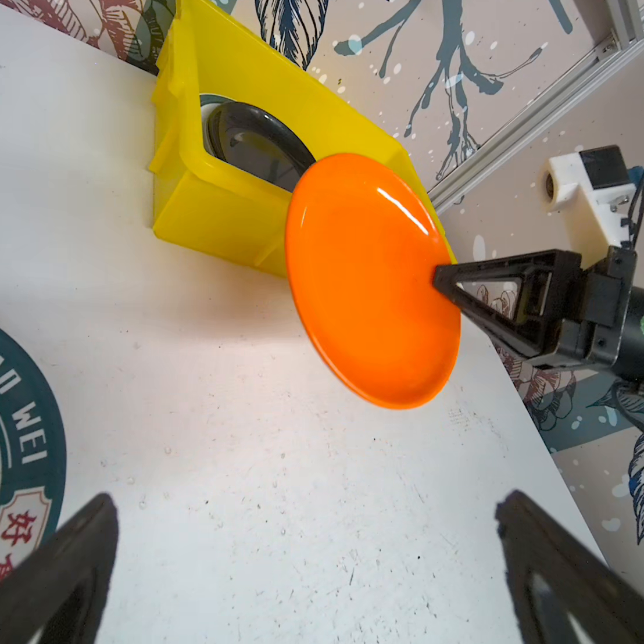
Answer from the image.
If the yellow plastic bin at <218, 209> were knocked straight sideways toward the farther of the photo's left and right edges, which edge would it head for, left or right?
right
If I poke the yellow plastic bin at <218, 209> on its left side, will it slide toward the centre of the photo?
yes
